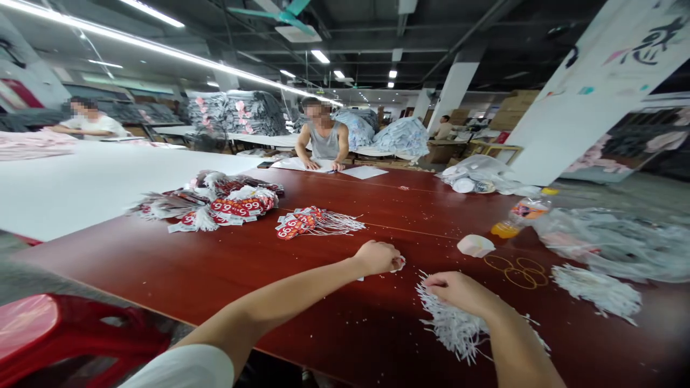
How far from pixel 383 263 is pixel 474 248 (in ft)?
1.065

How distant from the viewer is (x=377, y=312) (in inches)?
14.10

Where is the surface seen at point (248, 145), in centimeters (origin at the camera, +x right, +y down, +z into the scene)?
(-260.7, -197.8, 479.2)

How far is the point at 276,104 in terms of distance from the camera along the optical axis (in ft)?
9.692

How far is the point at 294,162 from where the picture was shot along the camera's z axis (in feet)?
4.354

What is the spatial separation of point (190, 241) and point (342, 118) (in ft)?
9.245

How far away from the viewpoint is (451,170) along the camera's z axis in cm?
119.9

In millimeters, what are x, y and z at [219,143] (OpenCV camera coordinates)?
(-1490, -903, 2083)

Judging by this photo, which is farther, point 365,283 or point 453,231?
point 453,231

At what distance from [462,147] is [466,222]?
556.6 centimetres

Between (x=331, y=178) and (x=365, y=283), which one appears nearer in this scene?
(x=365, y=283)

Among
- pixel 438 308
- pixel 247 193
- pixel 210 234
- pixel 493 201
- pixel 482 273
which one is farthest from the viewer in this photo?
pixel 493 201

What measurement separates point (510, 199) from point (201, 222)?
158.4 cm

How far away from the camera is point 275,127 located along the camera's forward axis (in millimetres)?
3277

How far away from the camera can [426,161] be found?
5774 millimetres

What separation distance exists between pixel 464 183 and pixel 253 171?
4.571ft

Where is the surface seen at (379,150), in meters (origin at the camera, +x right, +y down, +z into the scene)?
(0.655, -1.049, 2.800)

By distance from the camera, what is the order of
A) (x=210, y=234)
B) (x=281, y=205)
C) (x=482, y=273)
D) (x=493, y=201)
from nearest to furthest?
1. (x=482, y=273)
2. (x=210, y=234)
3. (x=281, y=205)
4. (x=493, y=201)

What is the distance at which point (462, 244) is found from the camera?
538 millimetres

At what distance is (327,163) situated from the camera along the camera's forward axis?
1333 millimetres

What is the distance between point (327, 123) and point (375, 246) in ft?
4.408

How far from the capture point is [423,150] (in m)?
2.913

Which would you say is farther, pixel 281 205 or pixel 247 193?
pixel 281 205
